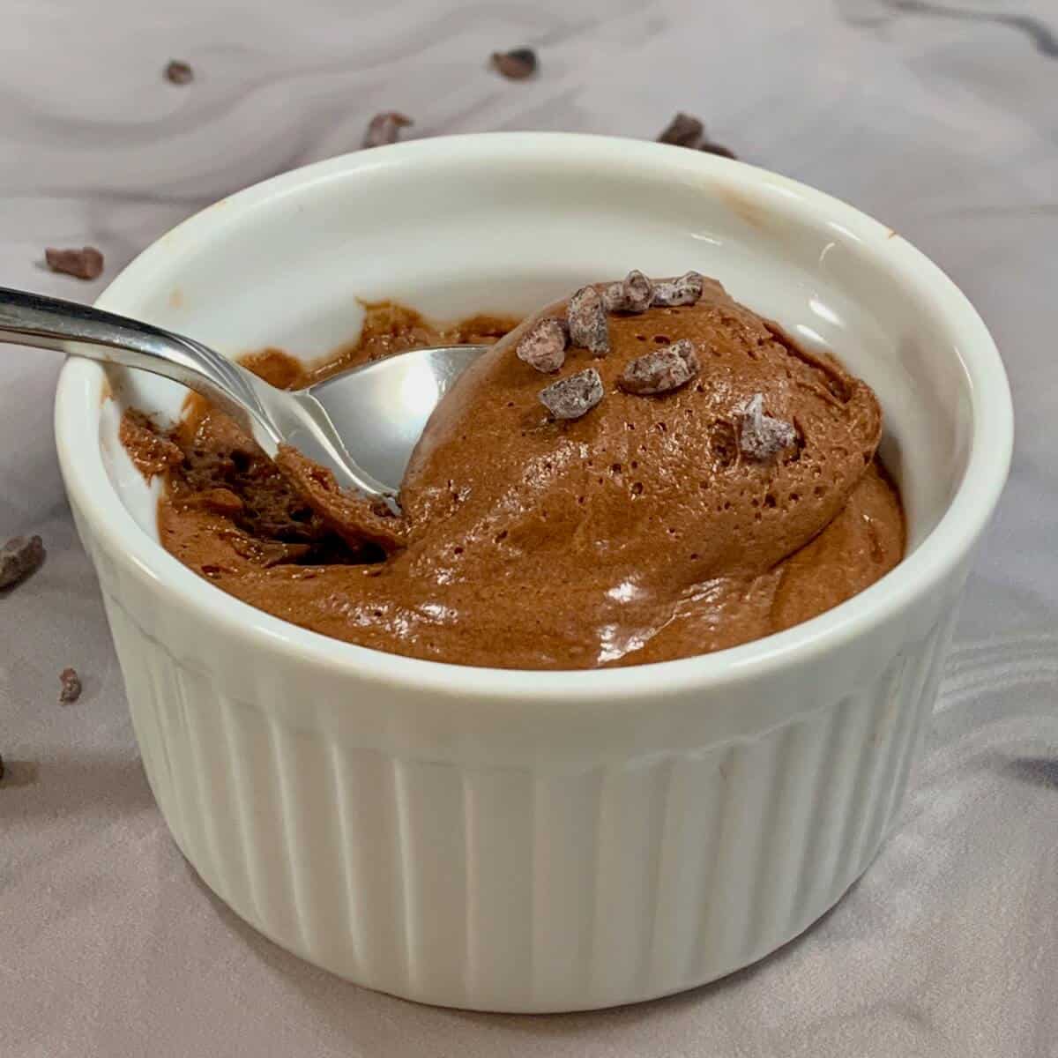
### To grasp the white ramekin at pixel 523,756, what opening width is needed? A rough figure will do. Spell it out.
eight centimetres

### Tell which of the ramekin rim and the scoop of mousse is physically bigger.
the ramekin rim

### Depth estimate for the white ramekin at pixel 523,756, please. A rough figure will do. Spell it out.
twenty-one centimetres

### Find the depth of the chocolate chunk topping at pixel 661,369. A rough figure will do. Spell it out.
twenty-three centimetres

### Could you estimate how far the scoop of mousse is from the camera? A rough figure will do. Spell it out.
twenty-three centimetres

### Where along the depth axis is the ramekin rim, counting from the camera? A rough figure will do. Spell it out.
twenty-one centimetres

